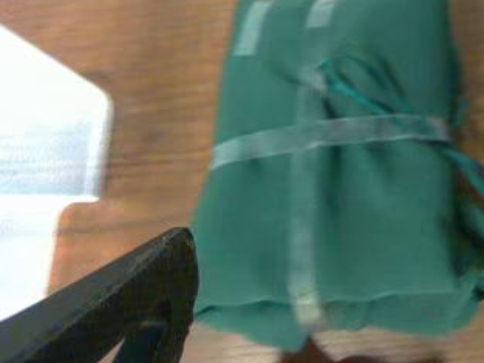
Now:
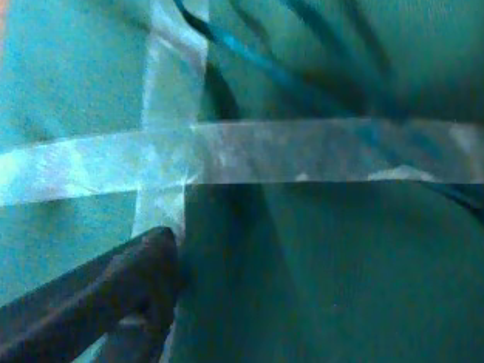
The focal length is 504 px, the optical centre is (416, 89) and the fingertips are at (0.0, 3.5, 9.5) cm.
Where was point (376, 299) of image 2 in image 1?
[400, 188]
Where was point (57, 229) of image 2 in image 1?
[257, 170]
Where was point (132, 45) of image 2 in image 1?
[290, 90]
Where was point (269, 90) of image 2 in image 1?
[353, 105]
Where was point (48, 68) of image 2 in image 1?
[249, 102]
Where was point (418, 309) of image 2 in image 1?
[417, 191]
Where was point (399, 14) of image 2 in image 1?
[409, 72]
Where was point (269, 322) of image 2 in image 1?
[355, 201]
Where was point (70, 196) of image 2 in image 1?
[262, 156]
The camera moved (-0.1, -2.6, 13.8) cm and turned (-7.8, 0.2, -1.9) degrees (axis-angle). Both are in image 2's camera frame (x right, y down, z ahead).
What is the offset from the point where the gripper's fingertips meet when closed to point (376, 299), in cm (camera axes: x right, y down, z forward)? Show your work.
Match in image 1: (400, 188)
Lens distortion: small
Corrected for the turn = (400, 188) rotated by (7.8, -0.2, 1.9) degrees = (396, 118)
Shift in y = 118 - 299 = -181 px
Pixels from centre = 118 - 89 = 29 px
Depth = (focal length * move down - pixels from centre * move ahead) / shift = (504 * (-2.6) - 29 * 13.8) / (-181) = (-1310.4 - 400.2) / (-181) = -1710.6 / (-181) = 9.5 cm
Right of the camera = (x - centre x) * depth / focal length = (376 - 416) * 9.5 / 504 = -0.8 cm
Down from the camera = (y - centre y) * depth / focal length = (299 - 89) * 9.5 / 504 = 4.0 cm
From the fingertips = (right, down, depth) - fingertips = (-0.8, 4.0, 9.5) - (0.0, 3.5, 9.5) = (-0.8, 0.5, 0.0) cm
Between the fingers? yes
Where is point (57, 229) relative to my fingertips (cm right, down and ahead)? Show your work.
Match in image 1: (257, 170)
Lens distortion: small
Corrected for the turn = (257, 170) rotated by (7.8, -0.2, 1.9) degrees = (255, 96)
Shift in x = 255 - 57 = 198 px
Pixels from centre = 255 - 416 = -161 px
Depth = (focal length * move right - pixels from centre * move ahead) / shift = (504 * (-0.1) - (-161) * 13.8) / 198 = (-50.4 - (-2221.8)) / 198 = 2171.4 / 198 = 11.0 cm
Right of the camera = (x - centre x) * depth / focal length = (57 - 416) * 11.0 / 504 = -7.8 cm
Down from the camera = (y - centre y) * depth / focal length = (229 - 89) * 11.0 / 504 = 3.1 cm
From the fingertips = (right, down, depth) - fingertips = (-7.8, 3.1, 11.0) - (0.0, 3.5, 9.5) = (-7.8, -0.4, 1.5) cm
Between the fingers? no
